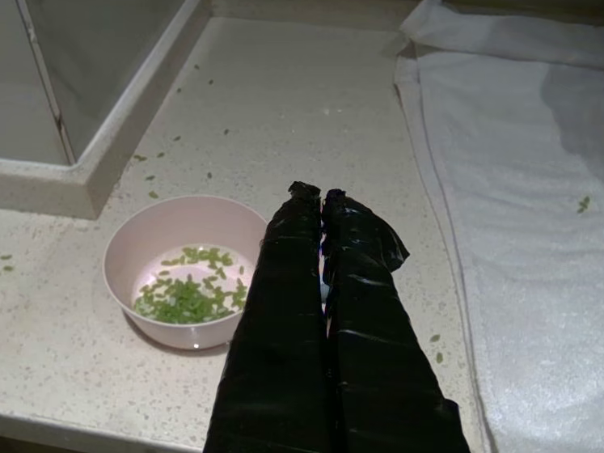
(1) Note to self: check how much farther pixel column 464, row 38 is from the camera than pixel column 57, row 245.
Solution: Approximately 21.9 centimetres.
(2) Please report the distance between the lens and pixel column 219, row 253.
Solution: Approximately 41.1 centimetres.
(3) What depth does the camera see pixel column 337, row 114 at?
Solution: Approximately 57.0 centimetres.
(4) closest to cam between pixel column 85, row 340 and pixel column 549, row 236?
Solution: Pixel column 85, row 340.
(5) Give me the range from the camera to pixel column 525, row 447.
Solution: Approximately 31.1 centimetres.
